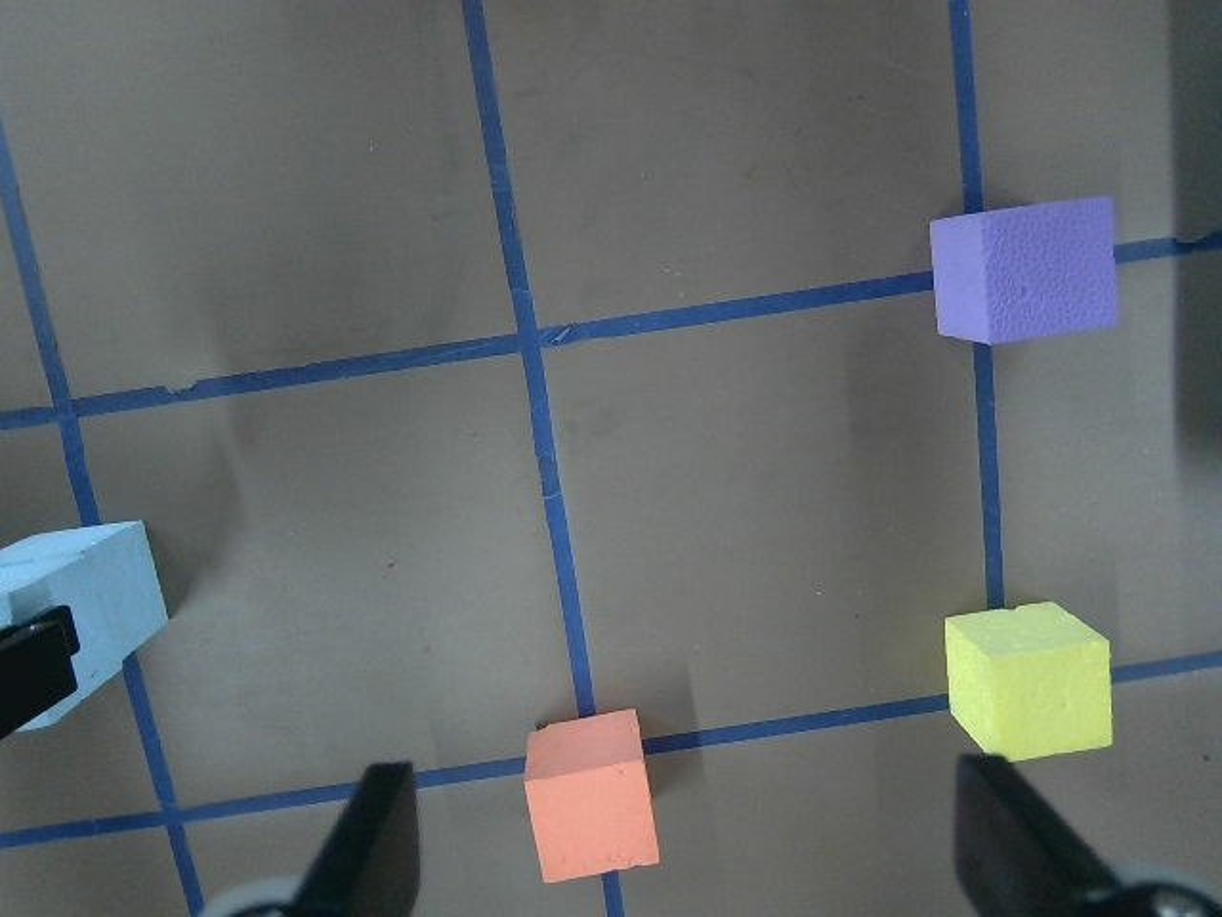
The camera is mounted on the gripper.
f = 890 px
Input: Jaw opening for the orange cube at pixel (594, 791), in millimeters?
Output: roughly 62 mm
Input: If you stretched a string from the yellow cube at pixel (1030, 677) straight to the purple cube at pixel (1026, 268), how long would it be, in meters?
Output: Roughly 0.201 m in a straight line.
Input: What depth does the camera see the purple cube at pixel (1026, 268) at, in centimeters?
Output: It's roughly 40.0 cm from the lens.
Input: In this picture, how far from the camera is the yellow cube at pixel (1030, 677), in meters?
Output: Roughly 0.442 m from the viewpoint.
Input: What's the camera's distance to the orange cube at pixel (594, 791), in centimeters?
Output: 44.6 cm or so.
